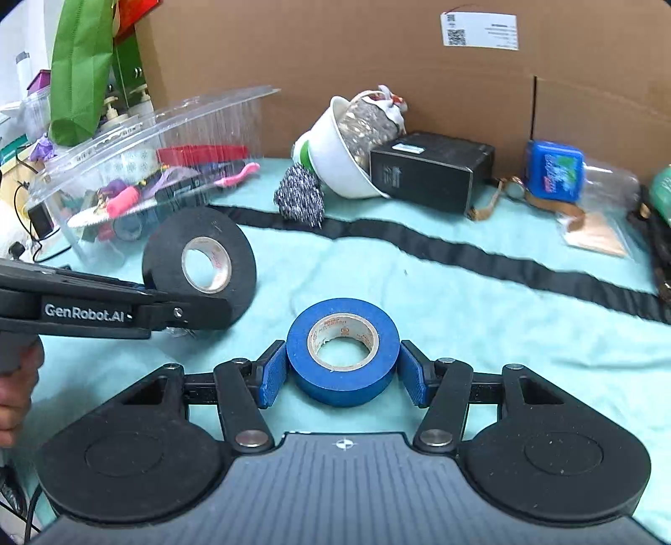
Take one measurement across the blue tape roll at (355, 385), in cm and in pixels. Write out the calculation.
True size ≈ 4.9 cm
Opposite edges: (287, 338), (394, 365)
Size in the image = sqrt((394 - 287)^2 + (365 - 338)^2) = 110 px
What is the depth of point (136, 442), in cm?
4.6
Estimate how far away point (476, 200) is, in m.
0.278
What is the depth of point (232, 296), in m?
0.195
